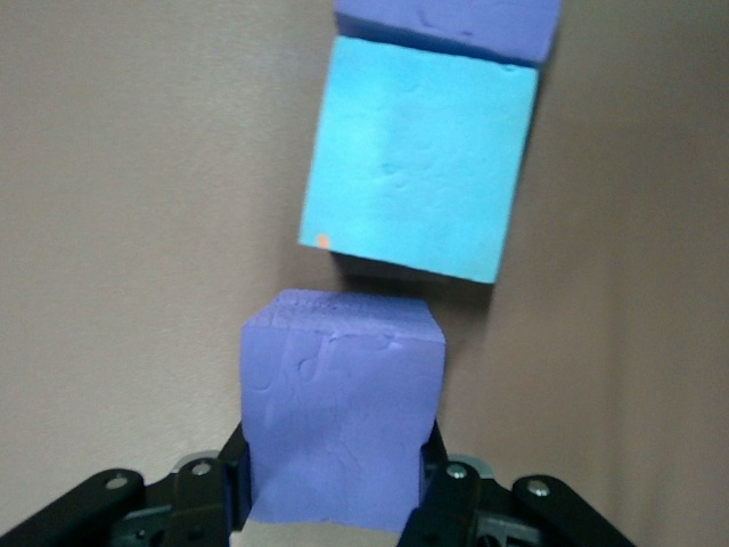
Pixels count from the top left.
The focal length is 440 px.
Question: After applying np.flipud to the image, which would appear lower, the purple block at (343, 369) or the cyan block at (422, 139)?
Answer: the cyan block

Question: Which of the cyan block at (422, 139) or the purple block at (343, 369) leaves more empty space between itself and the bottom of the image?
Answer: the cyan block

